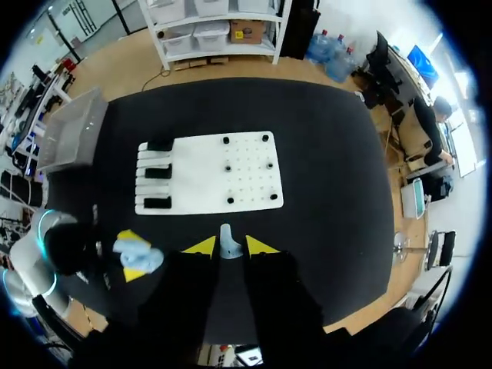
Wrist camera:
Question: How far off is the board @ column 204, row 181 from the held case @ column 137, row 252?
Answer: ~7.4 inches.

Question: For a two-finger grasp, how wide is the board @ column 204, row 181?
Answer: ~6.2 inches.

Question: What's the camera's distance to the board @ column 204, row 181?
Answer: ~11.9 inches.

